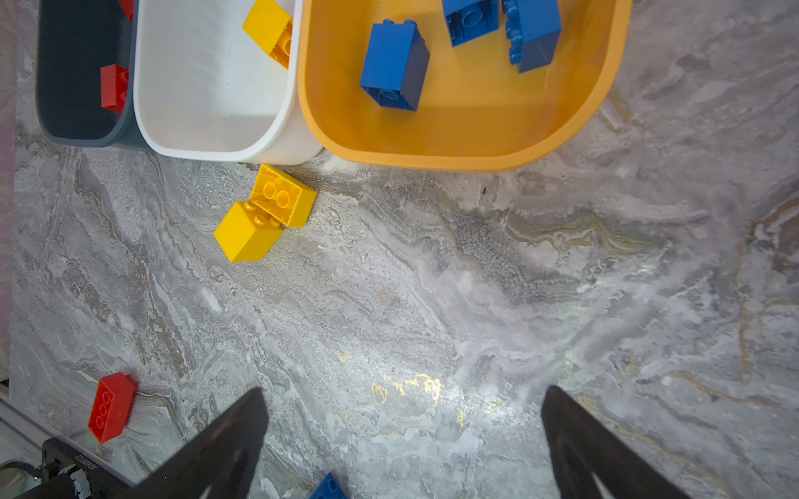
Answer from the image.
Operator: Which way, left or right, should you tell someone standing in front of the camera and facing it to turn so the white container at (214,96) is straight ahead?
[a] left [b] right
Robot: b
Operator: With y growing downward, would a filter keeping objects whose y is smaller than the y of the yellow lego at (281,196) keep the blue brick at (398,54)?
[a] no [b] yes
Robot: b
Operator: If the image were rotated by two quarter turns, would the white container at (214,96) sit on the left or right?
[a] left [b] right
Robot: b
